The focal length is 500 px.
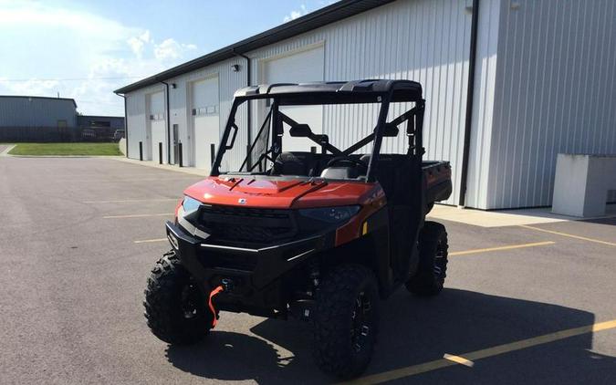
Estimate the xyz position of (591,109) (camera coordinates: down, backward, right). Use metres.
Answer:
(-2.00, -11.98, 6.79)

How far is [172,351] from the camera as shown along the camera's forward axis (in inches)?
149

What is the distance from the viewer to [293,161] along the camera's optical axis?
4.70 meters

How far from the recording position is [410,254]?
422 cm

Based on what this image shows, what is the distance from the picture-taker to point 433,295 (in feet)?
16.8

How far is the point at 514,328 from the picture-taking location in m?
4.30

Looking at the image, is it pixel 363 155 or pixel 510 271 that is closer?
pixel 363 155

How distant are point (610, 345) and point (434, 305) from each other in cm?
149

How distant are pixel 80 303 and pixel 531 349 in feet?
13.3

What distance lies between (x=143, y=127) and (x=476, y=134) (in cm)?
2722

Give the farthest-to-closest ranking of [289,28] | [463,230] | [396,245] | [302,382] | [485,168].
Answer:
[289,28], [485,168], [463,230], [396,245], [302,382]

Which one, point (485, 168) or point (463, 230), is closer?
point (463, 230)

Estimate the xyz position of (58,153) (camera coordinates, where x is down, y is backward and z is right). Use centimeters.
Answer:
(-289, -3728, -1856)

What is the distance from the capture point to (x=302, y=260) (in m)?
3.06

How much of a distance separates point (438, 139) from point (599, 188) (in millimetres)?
3480

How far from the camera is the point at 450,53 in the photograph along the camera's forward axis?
442 inches

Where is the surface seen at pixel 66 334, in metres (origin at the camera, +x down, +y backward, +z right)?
(1.16, -4.07, -1.97)

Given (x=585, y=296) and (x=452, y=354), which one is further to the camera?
(x=585, y=296)

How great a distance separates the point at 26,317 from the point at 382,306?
10.6ft

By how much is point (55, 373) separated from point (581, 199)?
10.2 m

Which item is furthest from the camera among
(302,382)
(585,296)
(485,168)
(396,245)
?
(485,168)

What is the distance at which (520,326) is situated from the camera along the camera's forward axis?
4367 millimetres

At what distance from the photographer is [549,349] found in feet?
12.7
